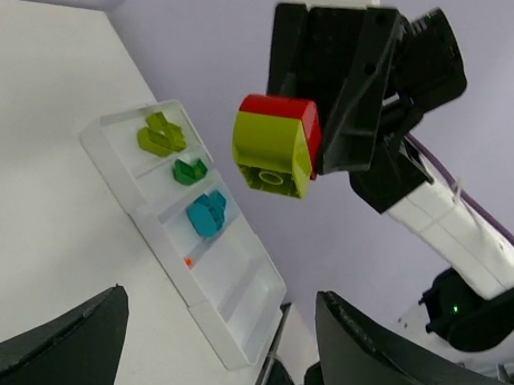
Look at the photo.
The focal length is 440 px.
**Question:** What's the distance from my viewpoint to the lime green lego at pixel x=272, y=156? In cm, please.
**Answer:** Looks like 20.7 centimeters.

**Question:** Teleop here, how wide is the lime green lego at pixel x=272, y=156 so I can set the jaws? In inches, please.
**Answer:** Just about 1.6 inches.

